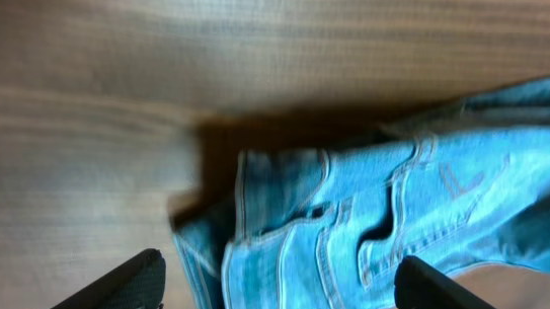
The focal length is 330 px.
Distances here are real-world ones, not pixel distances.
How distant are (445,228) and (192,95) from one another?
25.2 centimetres

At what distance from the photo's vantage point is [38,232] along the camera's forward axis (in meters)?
0.181

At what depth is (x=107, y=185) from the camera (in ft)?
0.600

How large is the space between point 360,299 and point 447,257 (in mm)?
113

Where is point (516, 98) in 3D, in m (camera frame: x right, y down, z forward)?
(0.207, -0.048, 0.274)

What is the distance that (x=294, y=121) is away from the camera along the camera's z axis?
0.678 feet

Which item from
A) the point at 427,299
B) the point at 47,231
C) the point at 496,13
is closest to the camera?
the point at 427,299

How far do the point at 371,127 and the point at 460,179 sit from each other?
0.327 ft

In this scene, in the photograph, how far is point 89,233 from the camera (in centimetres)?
19.2

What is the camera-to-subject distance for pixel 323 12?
0.182 metres

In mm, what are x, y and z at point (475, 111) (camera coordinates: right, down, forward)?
(164, -35, 262)

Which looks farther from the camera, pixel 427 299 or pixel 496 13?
pixel 496 13

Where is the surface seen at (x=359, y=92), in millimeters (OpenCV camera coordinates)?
(55, -41, 215)

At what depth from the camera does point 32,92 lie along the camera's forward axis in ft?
0.495

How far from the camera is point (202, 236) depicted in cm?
20.6

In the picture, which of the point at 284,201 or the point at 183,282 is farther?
the point at 183,282

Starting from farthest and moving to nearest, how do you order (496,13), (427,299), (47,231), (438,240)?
(438,240)
(496,13)
(47,231)
(427,299)

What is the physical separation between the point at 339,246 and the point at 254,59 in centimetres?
14.7

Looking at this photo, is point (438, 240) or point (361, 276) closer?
point (361, 276)

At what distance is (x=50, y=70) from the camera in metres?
0.149

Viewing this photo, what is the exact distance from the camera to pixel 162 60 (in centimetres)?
16.4

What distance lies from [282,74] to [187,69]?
0.173 ft

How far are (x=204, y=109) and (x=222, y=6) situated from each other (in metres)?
0.054
